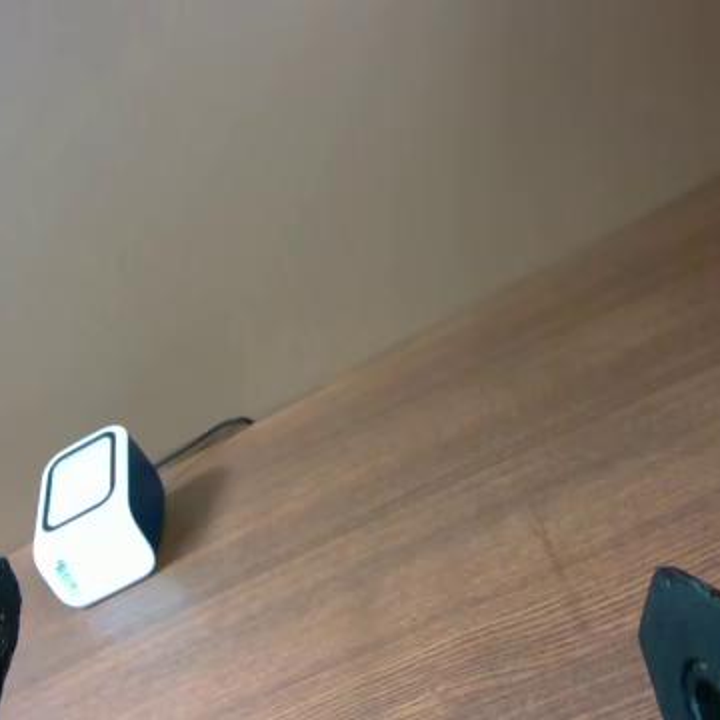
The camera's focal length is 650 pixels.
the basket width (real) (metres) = No basket in view.
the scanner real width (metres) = 0.113
